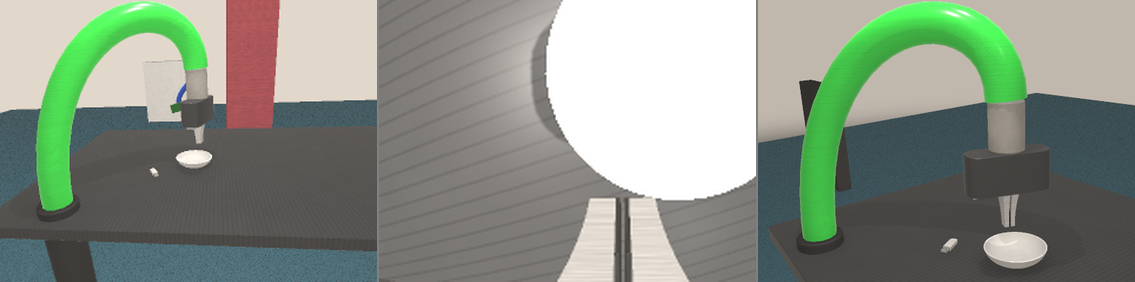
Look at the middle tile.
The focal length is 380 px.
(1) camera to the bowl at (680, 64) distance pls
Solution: The bowl at (680, 64) sits about 6.3 inches away.
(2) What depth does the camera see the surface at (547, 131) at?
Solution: 7.3 inches from the camera.
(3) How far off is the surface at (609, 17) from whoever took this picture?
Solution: Depth: 6.1 inches.
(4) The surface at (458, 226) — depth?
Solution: Looks like 8.3 inches.
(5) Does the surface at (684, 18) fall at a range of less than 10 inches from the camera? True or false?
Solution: True
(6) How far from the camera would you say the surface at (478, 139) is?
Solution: Roughly 7.5 inches from the viewpoint.
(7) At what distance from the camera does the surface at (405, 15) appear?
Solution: I'd estimate 6.9 inches.
